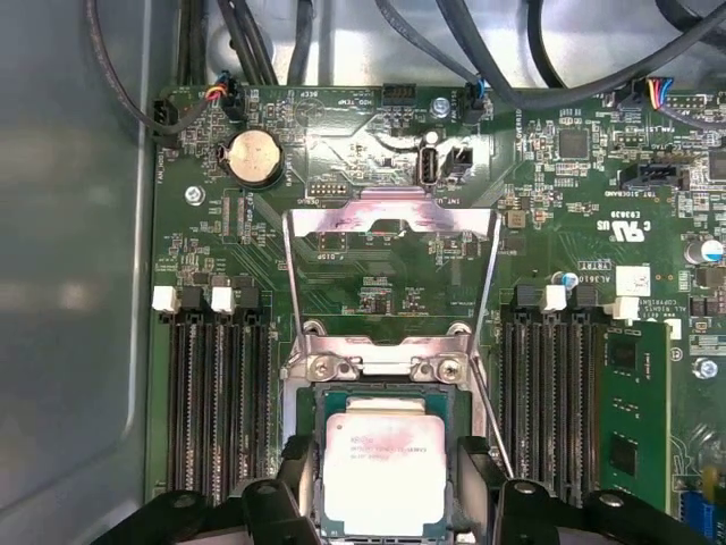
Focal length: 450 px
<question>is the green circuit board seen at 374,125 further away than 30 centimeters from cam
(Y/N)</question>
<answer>N</answer>
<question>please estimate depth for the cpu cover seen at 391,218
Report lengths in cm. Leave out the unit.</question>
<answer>17.1</answer>
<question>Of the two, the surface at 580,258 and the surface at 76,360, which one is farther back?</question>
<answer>surface at 580,258</answer>
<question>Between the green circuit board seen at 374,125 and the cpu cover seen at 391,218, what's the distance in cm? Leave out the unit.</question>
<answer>3.7</answer>
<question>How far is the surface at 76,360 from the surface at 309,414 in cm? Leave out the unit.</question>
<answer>7.9</answer>
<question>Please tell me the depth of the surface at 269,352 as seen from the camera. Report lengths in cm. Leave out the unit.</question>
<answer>17.0</answer>
